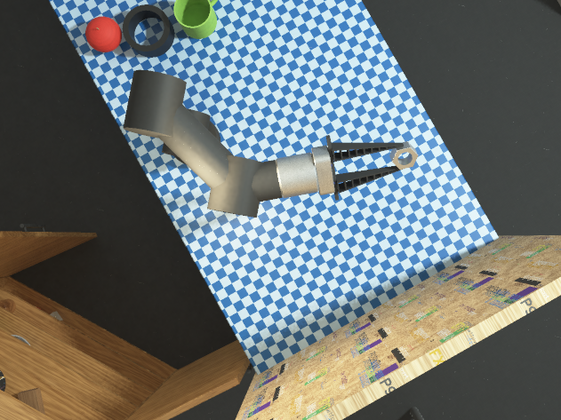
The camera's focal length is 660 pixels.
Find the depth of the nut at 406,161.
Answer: 108.7 centimetres
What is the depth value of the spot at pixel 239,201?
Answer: 104.9 centimetres
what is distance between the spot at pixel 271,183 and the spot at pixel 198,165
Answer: 11.8 centimetres
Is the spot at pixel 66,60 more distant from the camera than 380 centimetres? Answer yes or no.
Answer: no
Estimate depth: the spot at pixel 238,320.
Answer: 143.2 centimetres
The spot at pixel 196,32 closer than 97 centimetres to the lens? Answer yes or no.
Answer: no
